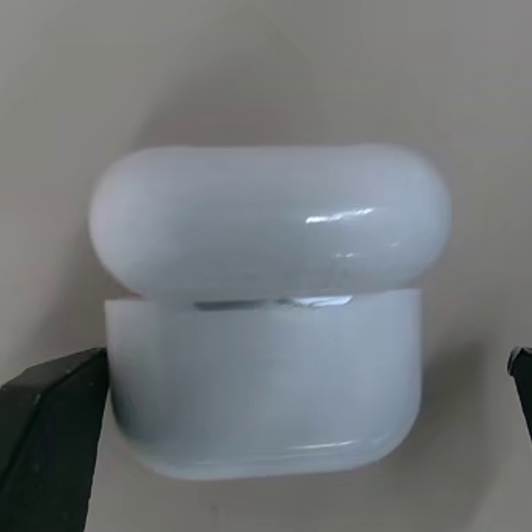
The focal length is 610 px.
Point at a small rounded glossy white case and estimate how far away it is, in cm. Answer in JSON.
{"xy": [265, 351], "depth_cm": 8.5}
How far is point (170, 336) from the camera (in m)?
0.084
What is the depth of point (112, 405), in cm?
9.3
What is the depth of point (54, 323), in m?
0.095
